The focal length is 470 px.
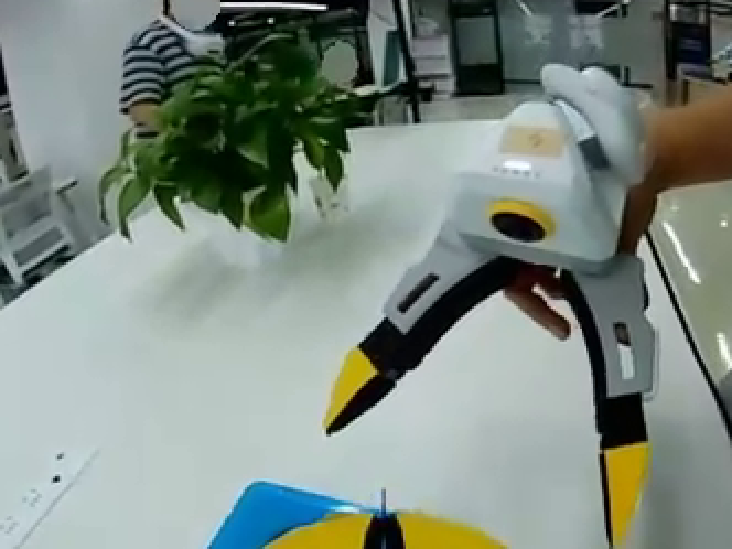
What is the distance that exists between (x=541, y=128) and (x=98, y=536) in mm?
419

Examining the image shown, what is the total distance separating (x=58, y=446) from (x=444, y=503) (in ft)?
1.32

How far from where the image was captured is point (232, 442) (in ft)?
1.27

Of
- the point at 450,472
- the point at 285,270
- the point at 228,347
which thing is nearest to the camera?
the point at 450,472

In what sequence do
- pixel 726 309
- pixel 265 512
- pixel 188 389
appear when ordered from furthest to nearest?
pixel 726 309
pixel 188 389
pixel 265 512

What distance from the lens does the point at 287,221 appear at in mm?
626

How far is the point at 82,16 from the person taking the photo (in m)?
2.36

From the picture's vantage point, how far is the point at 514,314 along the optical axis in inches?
19.72

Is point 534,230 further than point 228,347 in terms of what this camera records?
No

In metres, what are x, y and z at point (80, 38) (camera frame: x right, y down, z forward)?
(-1.907, -1.605, 2.395)

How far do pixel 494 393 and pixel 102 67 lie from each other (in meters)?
3.26

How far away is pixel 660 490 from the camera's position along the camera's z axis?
26.4 cm

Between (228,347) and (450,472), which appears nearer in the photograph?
(450,472)

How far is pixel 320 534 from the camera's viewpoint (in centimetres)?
9.3

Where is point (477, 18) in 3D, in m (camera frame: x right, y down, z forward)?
(1.445, -3.433, 5.426)

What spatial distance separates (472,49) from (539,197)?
252.10 inches

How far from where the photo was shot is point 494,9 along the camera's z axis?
5.29 m

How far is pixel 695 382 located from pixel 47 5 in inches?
144.32

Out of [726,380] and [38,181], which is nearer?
[726,380]

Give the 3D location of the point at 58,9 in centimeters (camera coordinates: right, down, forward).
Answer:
(-205.0, -179.8, 222.9)

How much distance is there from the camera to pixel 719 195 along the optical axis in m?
2.85

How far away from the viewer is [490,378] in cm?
41.5

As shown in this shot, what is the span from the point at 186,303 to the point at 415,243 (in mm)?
357
